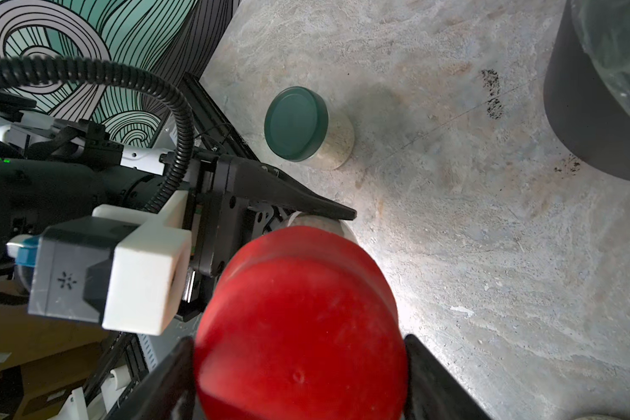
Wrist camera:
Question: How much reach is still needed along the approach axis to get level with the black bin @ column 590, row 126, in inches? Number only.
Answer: 5.9

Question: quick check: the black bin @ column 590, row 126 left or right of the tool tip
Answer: right

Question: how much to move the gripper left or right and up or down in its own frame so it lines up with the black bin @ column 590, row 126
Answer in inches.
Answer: right by 8.8; up by 1.2

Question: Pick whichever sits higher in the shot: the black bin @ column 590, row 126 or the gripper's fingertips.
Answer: the black bin @ column 590, row 126

